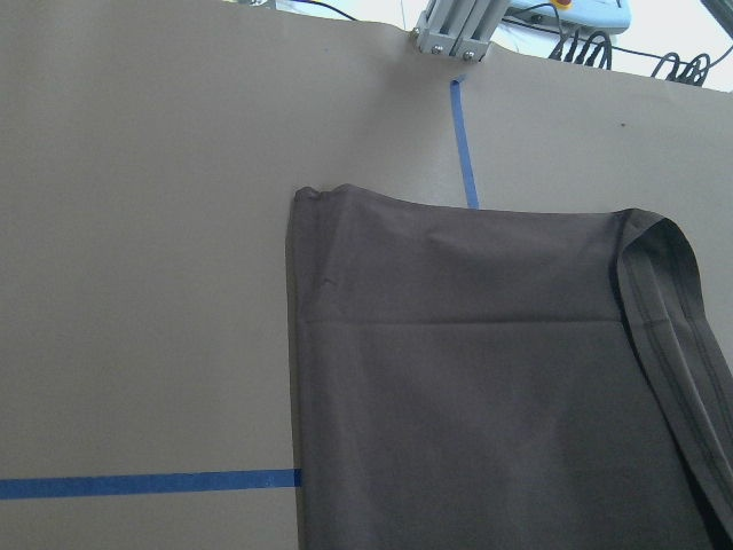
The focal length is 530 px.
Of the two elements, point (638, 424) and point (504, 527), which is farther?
point (638, 424)

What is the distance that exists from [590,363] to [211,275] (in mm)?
285

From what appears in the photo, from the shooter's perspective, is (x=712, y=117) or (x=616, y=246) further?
(x=712, y=117)

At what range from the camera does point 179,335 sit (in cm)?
33.6

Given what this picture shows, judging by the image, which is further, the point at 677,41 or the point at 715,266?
the point at 677,41

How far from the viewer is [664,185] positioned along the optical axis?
51.5cm

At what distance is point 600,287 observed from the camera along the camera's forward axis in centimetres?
43.9

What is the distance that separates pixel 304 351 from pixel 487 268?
162 mm

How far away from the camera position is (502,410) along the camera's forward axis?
36.8 centimetres

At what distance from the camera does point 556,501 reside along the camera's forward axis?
1.145 feet

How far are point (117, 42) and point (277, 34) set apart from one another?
5.21 inches

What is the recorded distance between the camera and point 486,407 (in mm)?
366

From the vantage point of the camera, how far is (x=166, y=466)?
30.2 centimetres

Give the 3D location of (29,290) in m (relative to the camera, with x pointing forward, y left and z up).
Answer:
(0.325, 0.207, -0.008)

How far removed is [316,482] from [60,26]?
39.5 cm

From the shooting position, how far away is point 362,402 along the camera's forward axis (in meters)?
0.346

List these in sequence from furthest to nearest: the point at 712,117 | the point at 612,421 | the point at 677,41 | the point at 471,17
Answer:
the point at 677,41 > the point at 712,117 > the point at 471,17 > the point at 612,421

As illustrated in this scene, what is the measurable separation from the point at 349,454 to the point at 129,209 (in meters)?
0.221

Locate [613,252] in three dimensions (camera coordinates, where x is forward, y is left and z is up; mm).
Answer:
(459, -212, 22)

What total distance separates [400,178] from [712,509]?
1.092ft

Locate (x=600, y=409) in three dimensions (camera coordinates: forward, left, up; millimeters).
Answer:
(388, -170, -96)

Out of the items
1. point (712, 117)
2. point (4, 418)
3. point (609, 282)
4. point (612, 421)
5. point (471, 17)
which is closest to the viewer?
point (4, 418)

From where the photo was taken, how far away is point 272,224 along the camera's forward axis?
15.28 inches
